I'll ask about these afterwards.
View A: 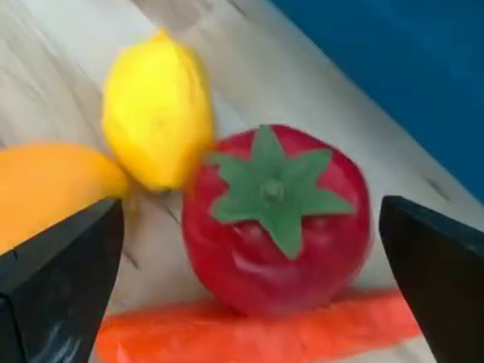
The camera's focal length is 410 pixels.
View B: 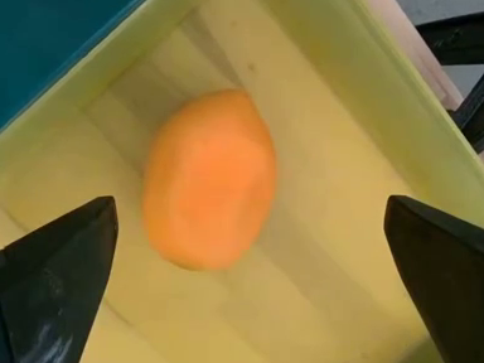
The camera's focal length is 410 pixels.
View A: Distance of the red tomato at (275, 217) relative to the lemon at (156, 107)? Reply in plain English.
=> The Euclidean distance from the lemon at (156, 107) to the red tomato at (275, 217) measures 6.4 centimeters.
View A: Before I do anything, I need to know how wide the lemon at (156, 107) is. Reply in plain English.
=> The physical width of the lemon at (156, 107) comes out to 4.5 centimeters.
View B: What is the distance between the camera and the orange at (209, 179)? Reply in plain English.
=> The image puts the orange at (209, 179) at a depth of 15.0 centimeters.
